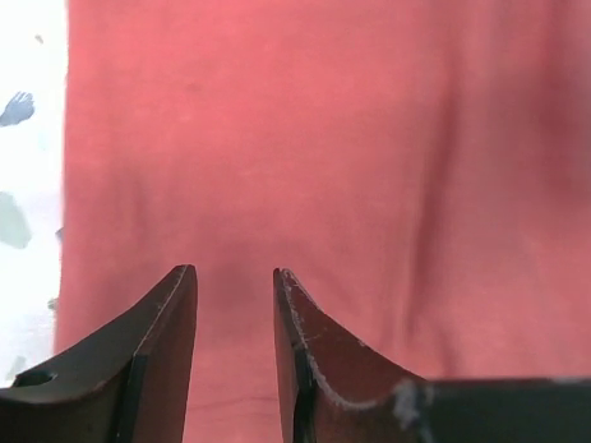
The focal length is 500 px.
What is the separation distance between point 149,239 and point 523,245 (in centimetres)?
15.1

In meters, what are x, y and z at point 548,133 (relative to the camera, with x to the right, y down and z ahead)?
(0.100, -0.035, 0.203)

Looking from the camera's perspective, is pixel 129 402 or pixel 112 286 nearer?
pixel 129 402

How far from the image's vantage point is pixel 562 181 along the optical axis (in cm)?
20.8

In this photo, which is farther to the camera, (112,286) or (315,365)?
(112,286)

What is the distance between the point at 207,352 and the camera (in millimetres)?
196

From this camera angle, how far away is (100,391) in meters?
0.062

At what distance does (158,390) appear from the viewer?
0.089 metres

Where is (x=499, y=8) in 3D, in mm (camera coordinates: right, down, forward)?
(77, -81, 189)

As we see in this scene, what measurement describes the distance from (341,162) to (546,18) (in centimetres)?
9.7

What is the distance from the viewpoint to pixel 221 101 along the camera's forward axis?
0.177 meters

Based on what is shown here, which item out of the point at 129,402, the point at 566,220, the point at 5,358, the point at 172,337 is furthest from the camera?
the point at 566,220

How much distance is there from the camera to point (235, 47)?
0.174 meters

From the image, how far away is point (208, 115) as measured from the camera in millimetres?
177

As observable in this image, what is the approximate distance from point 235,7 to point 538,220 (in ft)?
0.482

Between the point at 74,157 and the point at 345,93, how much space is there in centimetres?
10.1

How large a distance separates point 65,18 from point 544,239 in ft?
0.666

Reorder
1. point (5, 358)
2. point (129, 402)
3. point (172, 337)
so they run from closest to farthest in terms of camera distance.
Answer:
point (129, 402) → point (172, 337) → point (5, 358)

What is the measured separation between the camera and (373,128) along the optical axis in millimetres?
189

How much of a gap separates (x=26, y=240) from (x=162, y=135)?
63 mm

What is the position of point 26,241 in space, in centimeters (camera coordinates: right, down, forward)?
(-9.8, 0.8, 17.4)

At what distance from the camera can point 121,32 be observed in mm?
166

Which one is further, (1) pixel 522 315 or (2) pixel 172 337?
(1) pixel 522 315
